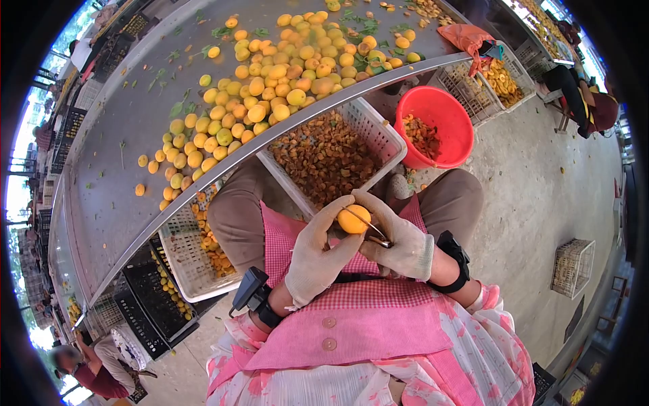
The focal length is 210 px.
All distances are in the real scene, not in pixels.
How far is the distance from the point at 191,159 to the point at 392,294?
516 millimetres

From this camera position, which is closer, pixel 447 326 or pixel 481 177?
pixel 447 326

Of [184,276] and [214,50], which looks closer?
[214,50]

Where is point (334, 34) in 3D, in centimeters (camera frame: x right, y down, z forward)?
(3.0, -48.1, 39.4)

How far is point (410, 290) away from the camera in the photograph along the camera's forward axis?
270mm

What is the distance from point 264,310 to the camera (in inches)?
10.12

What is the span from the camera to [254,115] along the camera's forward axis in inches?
15.39

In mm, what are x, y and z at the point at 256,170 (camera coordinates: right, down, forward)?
(-219, -149, 652)

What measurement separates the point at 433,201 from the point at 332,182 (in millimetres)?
409

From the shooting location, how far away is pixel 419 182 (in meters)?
0.83

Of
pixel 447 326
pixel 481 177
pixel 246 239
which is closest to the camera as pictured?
pixel 447 326

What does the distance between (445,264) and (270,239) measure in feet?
1.23

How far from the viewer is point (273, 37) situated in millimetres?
435

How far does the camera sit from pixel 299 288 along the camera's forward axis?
0.813ft

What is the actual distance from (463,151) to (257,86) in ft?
2.21

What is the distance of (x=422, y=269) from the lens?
22.9 cm

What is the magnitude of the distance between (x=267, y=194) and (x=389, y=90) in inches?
29.19

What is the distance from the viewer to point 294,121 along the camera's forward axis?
1.269ft

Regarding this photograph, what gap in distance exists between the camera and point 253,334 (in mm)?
264

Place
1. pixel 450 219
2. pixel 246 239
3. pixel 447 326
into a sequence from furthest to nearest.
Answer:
pixel 246 239 → pixel 450 219 → pixel 447 326

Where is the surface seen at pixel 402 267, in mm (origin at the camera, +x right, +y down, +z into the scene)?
(97, 63, 235)

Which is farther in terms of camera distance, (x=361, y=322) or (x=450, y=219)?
(x=450, y=219)

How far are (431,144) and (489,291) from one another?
0.70 m
